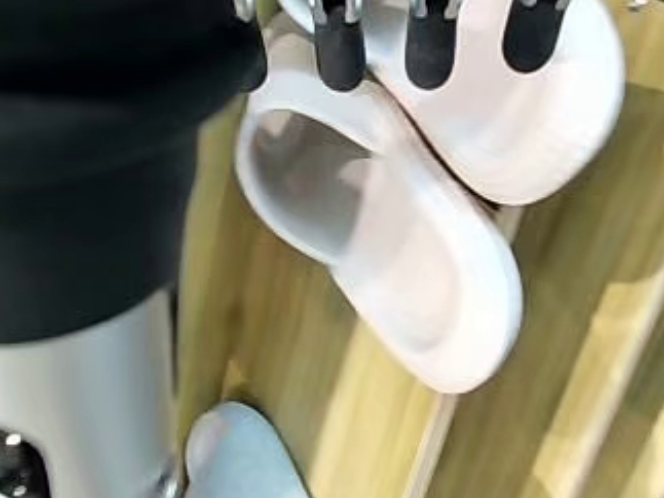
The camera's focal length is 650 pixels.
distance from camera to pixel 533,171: 25.3 cm
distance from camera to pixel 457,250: 27.0 cm
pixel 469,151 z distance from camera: 27.4 cm
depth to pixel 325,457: 40.1 cm
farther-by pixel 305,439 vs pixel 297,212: 8.5 cm
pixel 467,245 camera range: 26.9 cm
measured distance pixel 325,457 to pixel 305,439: 2.4 cm
